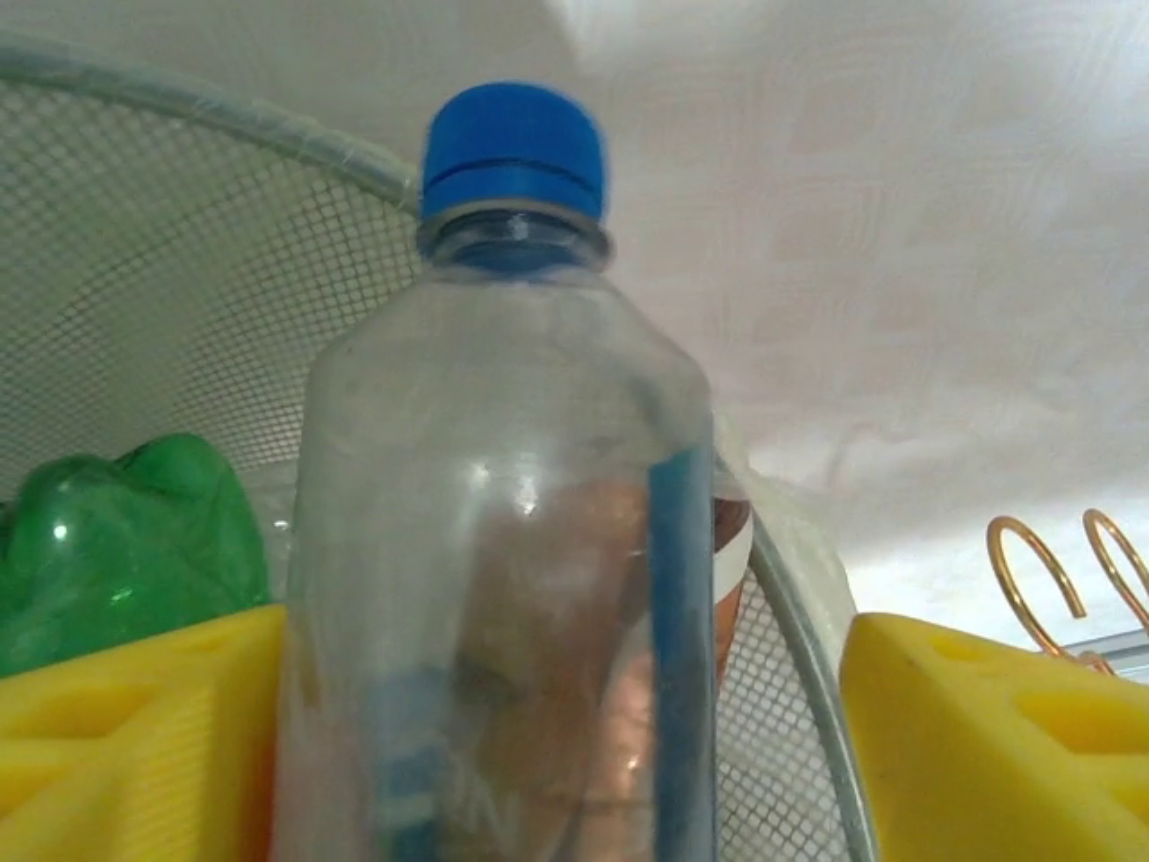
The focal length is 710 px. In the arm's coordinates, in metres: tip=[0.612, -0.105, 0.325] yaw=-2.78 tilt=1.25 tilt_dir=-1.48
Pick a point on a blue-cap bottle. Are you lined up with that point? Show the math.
Blue-cap bottle: at (512, 539)
Going straight down, the gripper lands at: (579, 647)
Offset right in the picture ≈ -0.016 m
Offset up in the picture ≈ 0.007 m
Picture right, in the arm's axes = (cos(yaw), sin(yaw)) = (cos(-2.78), sin(-2.78)) = (-0.935, -0.354)
Picture up, in the arm's axes = (-sin(yaw), cos(yaw)) = (0.354, -0.935)
Move = offset right × picture right + offset up × picture up = -0.016 × (-0.935, -0.354) + 0.007 × (0.354, -0.935) = (0.017, -0.001) m
New position = tip + move = (0.612, -0.105) + (0.017, -0.001) = (0.629, -0.106) m
Distance to move = √(0.017² + (-0.001)²) = 0.017 m
Lined up (within 0.02 m)? 0.017 < 0.02, so yes
